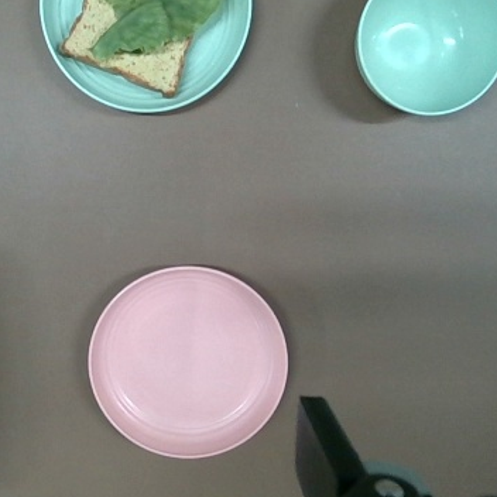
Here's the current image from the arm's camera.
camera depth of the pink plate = 0.566 m.
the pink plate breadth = 0.202 m.
